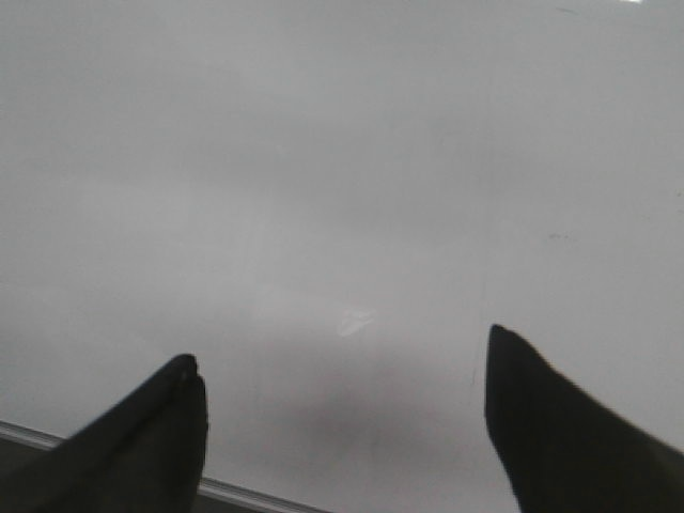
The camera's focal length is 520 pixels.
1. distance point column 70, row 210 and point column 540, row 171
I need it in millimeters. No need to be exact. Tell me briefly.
~267 mm
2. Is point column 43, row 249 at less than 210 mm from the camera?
no
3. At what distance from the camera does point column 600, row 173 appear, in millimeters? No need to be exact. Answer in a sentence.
The camera is 243 mm from point column 600, row 173.
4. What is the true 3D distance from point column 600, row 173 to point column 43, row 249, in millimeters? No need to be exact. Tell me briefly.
Close to 325 mm.
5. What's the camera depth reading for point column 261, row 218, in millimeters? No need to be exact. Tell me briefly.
Estimated at 294 mm.
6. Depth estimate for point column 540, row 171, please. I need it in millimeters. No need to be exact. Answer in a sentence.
It's 249 mm away.
